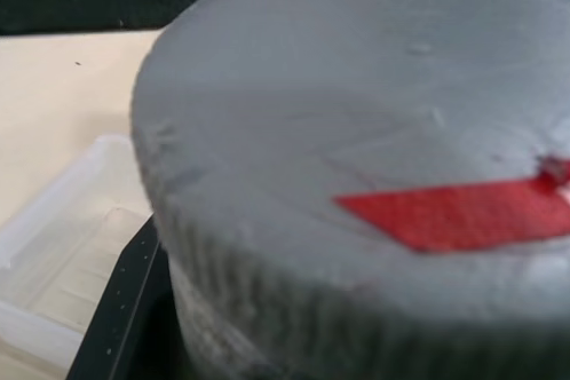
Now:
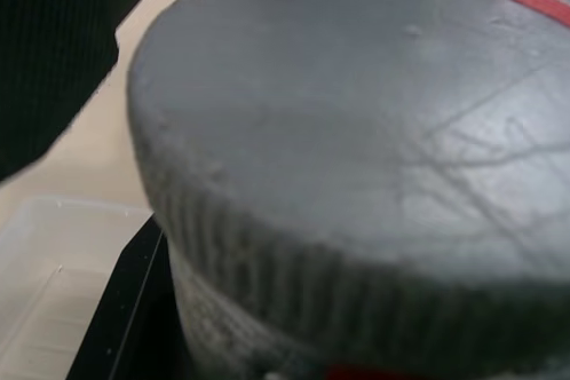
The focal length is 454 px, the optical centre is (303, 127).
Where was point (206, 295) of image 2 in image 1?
on the gripper
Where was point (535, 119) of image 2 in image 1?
out of view
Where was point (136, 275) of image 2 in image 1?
on the gripper
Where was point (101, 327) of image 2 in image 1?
on the gripper
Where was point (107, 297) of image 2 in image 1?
on the gripper
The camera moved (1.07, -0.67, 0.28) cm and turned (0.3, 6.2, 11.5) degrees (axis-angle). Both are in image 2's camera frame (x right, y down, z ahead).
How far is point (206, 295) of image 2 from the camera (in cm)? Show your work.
In image 1: it moves with the camera, so can't triangulate
Estimated depth ≈ 5.8 cm
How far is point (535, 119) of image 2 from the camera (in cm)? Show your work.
In image 1: out of view, so can't triangulate
Estimated depth ≈ 5.5 cm
